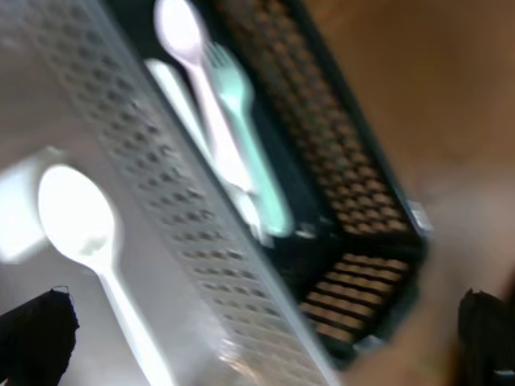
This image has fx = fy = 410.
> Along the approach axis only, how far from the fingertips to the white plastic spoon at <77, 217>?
14.0 centimeters
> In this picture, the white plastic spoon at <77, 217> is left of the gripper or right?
left
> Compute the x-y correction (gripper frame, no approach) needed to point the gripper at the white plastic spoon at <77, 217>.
left 11.2 centimeters, down 6.4 centimeters
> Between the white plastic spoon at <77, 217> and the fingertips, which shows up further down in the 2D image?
the fingertips
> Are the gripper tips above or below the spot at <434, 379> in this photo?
above
